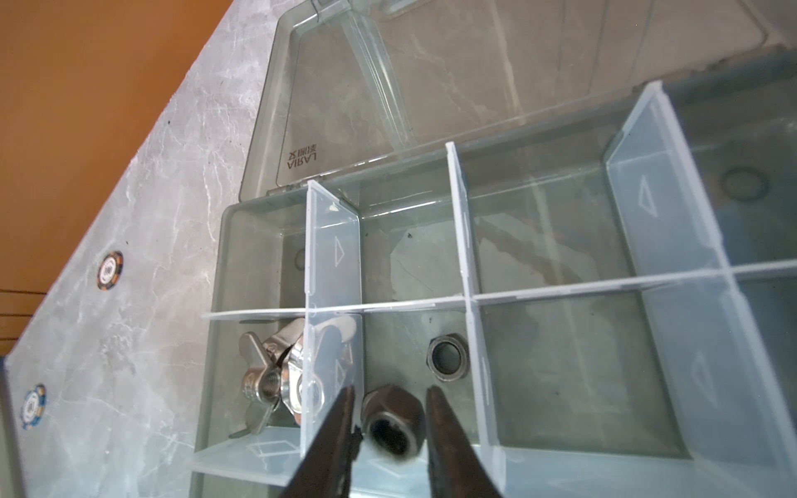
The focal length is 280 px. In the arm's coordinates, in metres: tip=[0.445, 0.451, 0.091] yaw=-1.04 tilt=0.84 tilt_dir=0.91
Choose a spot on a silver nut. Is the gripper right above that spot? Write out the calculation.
Silver nut: at (446, 362)
Spot straight below the gripper: (428, 377)
Gap right in the image ≈ 0.009 m
Gap up in the image ≈ 0.007 m
Image right, in the arm's axes = (cos(yaw), sin(yaw)) = (cos(-1.04), sin(-1.04)) = (0.506, -0.862)
Image up, in the arm's axes = (-sin(yaw), cos(yaw)) = (0.862, 0.506)
Move = gap right × image right + gap up × image up = 0.009 × (0.506, -0.862) + 0.007 × (0.862, 0.506) = (0.011, -0.004) m
Goal = tip + move = (0.445, 0.451) + (0.011, -0.004) = (0.456, 0.447) m
Distance to move = √(0.011² + (-0.004)²) = 0.012 m
Lined up (within 0.02 m)? 0.012 < 0.02, so yes
